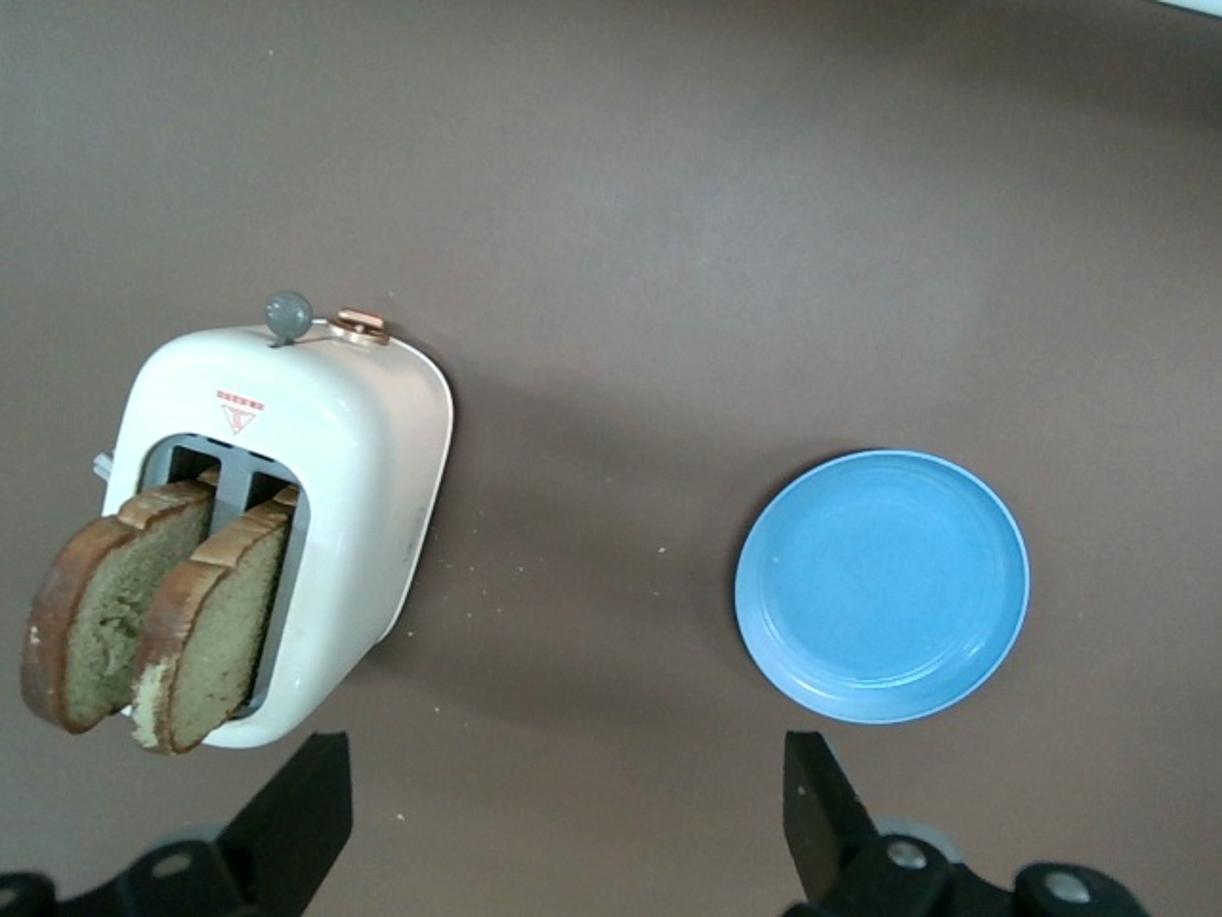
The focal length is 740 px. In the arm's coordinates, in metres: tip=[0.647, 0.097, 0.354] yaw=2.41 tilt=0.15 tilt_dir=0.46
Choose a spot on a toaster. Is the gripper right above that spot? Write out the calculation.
Toaster: pixel (325, 405)
Going straight down, the gripper lands at: (631, 437)
Offset right in the image ≈ -0.143 m
Offset up in the image ≈ 0.047 m
Image right, in the arm's axes = (cos(yaw), sin(yaw)) = (cos(2.41), sin(2.41)) = (-0.744, 0.668)
Image up, in the arm's axes = (-sin(yaw), cos(yaw)) = (-0.668, -0.744)
Move = offset right × image right + offset up × image up = -0.143 × (-0.744, 0.668) + 0.047 × (-0.668, -0.744) = (0.075, -0.130) m
Goal = tip + move = (0.647, 0.097) + (0.075, -0.130) = (0.722, -0.033) m
Distance to move = √(0.075² + (-0.130)²) = 0.150 m
Lined up (within 0.02 m)? 0.150 ≥ 0.02, so no
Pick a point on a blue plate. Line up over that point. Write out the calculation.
Blue plate: pixel (884, 581)
Going straight down, the gripper lands at: (631, 437)
Offset right in the image ≈ 0.180 m
Offset up in the image ≈ -0.105 m
Image right, in the arm's axes = (cos(yaw), sin(yaw)) = (cos(2.41), sin(2.41)) = (-0.744, 0.668)
Image up, in the arm's axes = (-sin(yaw), cos(yaw)) = (-0.668, -0.744)
Move = offset right × image right + offset up × image up = 0.180 × (-0.744, 0.668) + (-0.105) × (-0.668, -0.744) = (-0.064, 0.198) m
Goal = tip + move = (0.647, 0.097) + (-0.064, 0.198) = (0.583, 0.295) m
Distance to move = √((-0.064)² + 0.198²) = 0.208 m
Already lined up (within 0.02 m)? 0.208 ≥ 0.02, so no
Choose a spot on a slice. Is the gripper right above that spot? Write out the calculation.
Slice: pixel (197, 658)
Going straight down, the gripper lands at: (631, 437)
Offset right in the image ≈ -0.185 m
Offset up in the image ≈ -0.056 m
Image right, in the arm's axes = (cos(yaw), sin(yaw)) = (cos(2.41), sin(2.41)) = (-0.744, 0.668)
Image up, in the arm's axes = (-sin(yaw), cos(yaw)) = (-0.668, -0.744)
Move = offset right × image right + offset up × image up = -0.185 × (-0.744, 0.668) + (-0.056) × (-0.668, -0.744) = (0.175, -0.082) m
Goal = tip + move = (0.647, 0.097) + (0.175, -0.082) = (0.822, 0.015) m
Distance to move = √(0.175² + (-0.082)²) = 0.193 m
Lined up (within 0.02 m)? 0.193 ≥ 0.02, so no
